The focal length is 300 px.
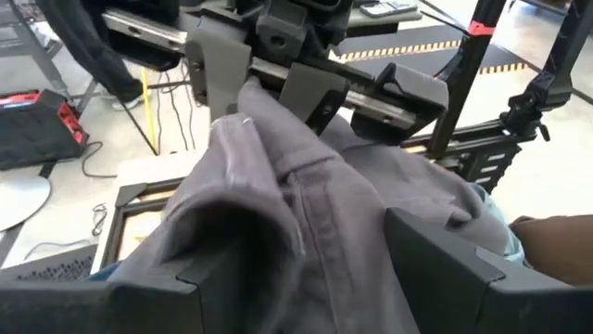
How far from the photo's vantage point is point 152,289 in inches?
1.58

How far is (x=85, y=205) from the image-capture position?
5.139 ft

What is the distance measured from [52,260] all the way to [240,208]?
0.879 meters

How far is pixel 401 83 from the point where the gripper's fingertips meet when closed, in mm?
89

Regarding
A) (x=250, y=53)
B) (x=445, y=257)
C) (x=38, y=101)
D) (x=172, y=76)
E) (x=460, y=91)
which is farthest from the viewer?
(x=172, y=76)

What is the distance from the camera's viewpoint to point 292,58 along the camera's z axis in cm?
15.0

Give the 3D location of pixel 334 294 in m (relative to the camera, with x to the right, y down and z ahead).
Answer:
(0.012, 0.042, 0.100)

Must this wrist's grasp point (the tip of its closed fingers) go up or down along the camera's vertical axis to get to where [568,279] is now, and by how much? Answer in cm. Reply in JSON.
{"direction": "down", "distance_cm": 23.5}

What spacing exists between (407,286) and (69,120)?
7.119 ft

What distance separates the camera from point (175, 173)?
2.308ft

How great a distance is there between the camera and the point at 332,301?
10.0 cm

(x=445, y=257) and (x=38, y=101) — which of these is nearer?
(x=445, y=257)

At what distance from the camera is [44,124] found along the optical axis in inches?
64.36

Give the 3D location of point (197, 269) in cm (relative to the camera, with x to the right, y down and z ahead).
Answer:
(-2.1, 2.1, 6.2)

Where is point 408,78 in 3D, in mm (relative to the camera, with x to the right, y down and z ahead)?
(57, -48, 155)

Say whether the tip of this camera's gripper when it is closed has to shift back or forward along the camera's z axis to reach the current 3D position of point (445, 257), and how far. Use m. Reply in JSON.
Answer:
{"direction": "back", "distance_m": 0.039}

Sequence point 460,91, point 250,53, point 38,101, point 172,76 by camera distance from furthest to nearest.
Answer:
point 172,76 → point 38,101 → point 460,91 → point 250,53

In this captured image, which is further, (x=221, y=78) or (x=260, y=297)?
(x=221, y=78)

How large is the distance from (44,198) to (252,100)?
6.581 feet

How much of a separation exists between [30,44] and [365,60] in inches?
90.12

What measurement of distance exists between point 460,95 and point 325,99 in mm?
557

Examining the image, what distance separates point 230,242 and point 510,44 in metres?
3.264

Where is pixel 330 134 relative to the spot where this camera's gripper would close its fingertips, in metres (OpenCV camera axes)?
(0.010, -0.041, 0.079)

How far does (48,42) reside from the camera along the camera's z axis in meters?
2.015

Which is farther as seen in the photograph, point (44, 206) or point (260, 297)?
point (44, 206)

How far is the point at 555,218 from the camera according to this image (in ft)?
2.712

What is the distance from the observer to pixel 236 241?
77 millimetres
